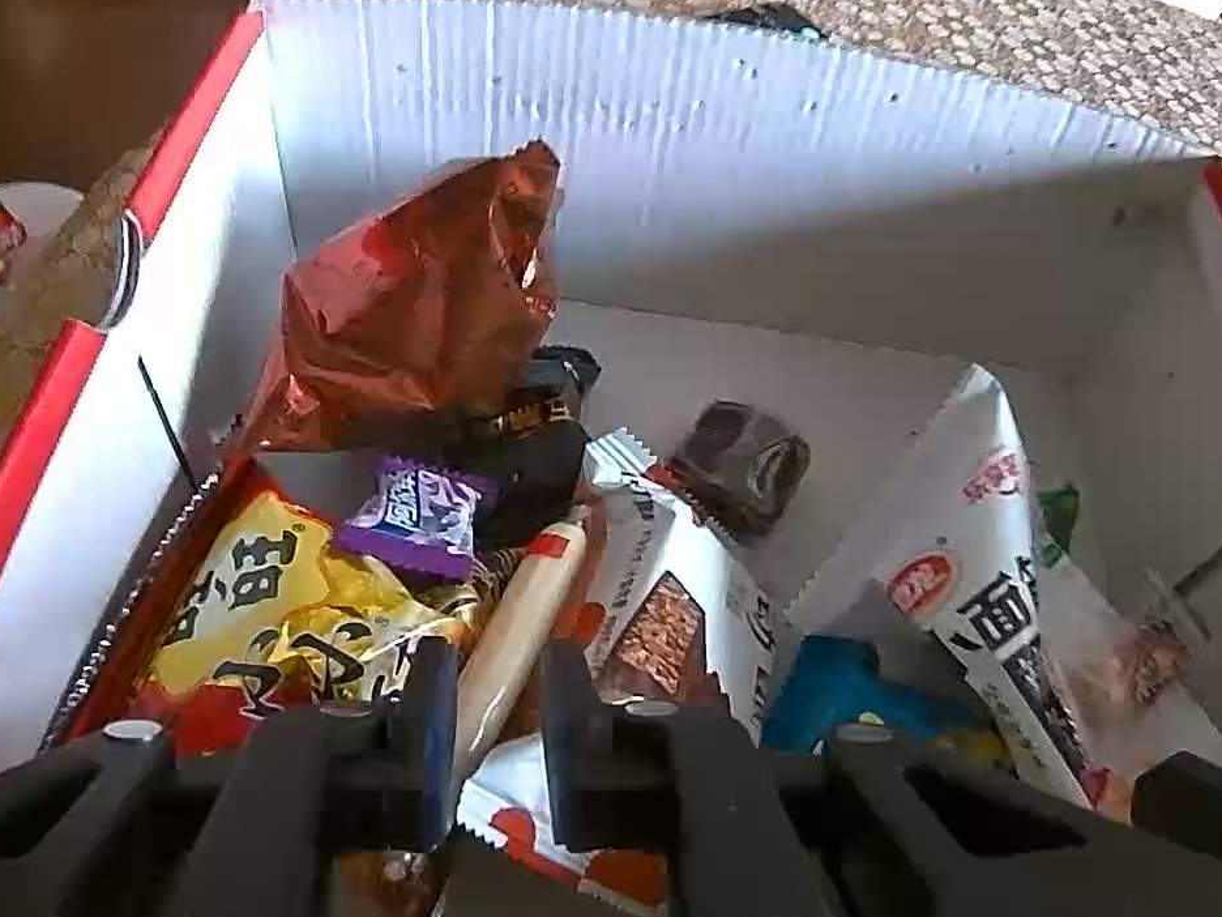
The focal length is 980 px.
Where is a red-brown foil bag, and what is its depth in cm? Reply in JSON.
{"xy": [418, 301], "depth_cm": 22.0}
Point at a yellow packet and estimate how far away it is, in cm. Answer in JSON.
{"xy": [274, 617], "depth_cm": 18.5}
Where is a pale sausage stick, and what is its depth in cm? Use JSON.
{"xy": [529, 604], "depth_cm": 19.9}
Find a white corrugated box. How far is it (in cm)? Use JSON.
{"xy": [705, 118], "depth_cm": 25.1}
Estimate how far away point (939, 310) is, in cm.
29.0
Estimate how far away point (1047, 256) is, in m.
0.264
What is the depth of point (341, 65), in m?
0.253
